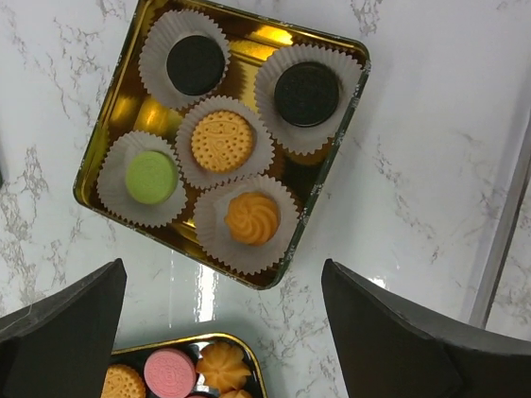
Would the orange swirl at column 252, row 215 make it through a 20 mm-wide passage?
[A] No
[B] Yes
A
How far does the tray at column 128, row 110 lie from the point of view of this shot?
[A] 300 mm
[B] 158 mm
A
